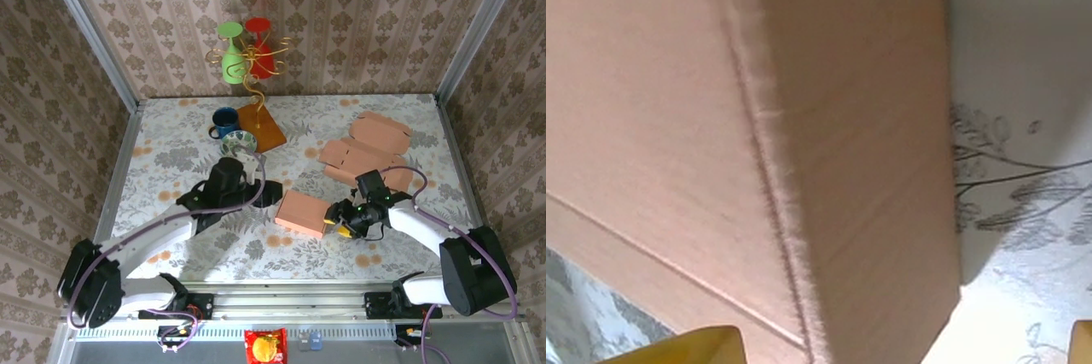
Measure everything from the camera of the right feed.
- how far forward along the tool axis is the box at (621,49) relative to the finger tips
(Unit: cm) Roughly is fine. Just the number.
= 2
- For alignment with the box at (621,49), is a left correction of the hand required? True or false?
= True
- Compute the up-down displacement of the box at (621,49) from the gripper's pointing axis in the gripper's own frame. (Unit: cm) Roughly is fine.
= up 4
